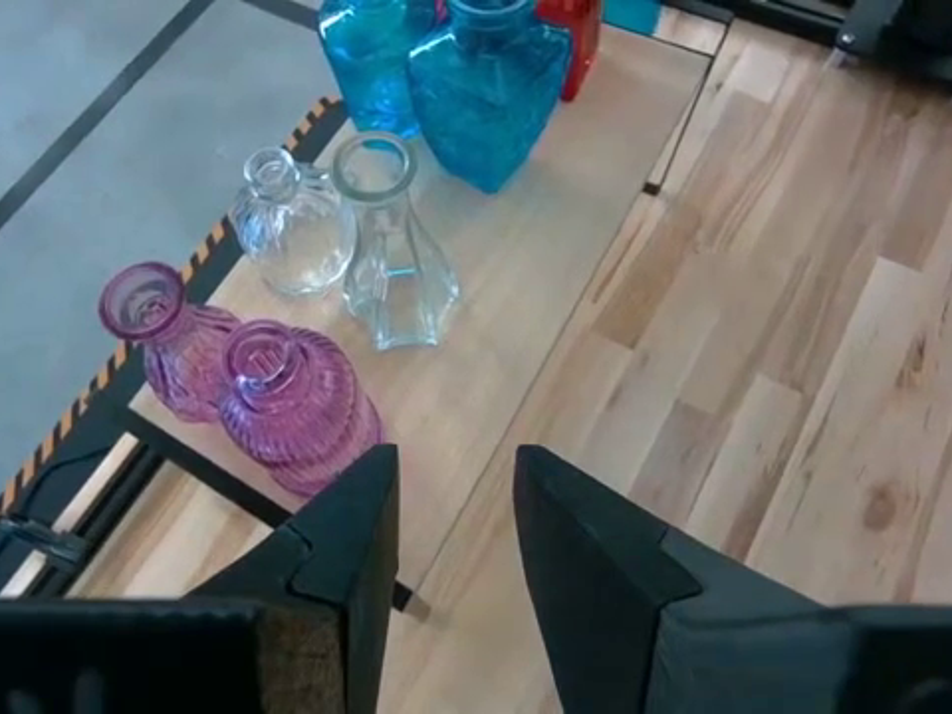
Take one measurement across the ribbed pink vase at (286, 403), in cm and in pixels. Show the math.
True size ≈ 5.6 cm
Edge pixels: (239, 443), (344, 356)
Apparent size = √((344 − 239)² + (443 − 356)²) = 136 px
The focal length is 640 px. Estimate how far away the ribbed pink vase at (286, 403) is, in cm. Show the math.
Depth = focal length × true size / apparent size = 640 × 5.6 / 136 = 26.4 cm
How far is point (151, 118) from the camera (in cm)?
179.0
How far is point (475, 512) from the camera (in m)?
0.475
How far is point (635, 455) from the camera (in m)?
0.479
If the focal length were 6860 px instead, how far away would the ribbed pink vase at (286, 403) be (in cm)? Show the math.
Depth = focal length × true size / apparent size = 6860 × 5.6 / 136 = 282.5 cm
